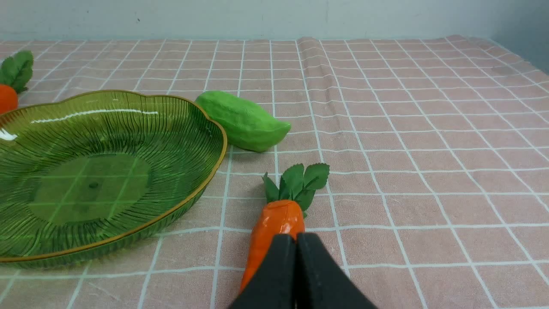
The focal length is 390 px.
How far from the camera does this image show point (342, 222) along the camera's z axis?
33.2 cm

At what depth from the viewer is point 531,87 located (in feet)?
1.858

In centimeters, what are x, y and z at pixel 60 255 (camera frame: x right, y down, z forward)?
(-14.4, 6.1, 25.3)

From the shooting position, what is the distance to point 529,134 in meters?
0.460

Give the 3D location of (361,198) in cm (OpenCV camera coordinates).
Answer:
(7.2, 3.4, 35.8)

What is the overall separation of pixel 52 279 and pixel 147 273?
68mm

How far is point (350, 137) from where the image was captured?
1.467 feet

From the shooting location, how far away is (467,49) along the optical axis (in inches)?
27.24

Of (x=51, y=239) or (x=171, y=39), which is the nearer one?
(x=51, y=239)

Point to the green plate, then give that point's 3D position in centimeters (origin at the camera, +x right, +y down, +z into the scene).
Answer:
(206, 180), at (-6.2, 1.5, 31.5)

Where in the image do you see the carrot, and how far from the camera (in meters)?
[274, 223], 0.281 meters

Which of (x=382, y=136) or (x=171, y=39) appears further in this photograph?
(x=171, y=39)

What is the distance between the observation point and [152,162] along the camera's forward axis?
0.398 metres

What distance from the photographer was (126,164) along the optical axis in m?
0.396

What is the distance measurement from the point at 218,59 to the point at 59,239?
38.7 cm

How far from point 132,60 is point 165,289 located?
0.437 meters

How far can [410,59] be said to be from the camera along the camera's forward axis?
0.653 m

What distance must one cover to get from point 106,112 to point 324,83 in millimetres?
295

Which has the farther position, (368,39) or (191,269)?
(368,39)
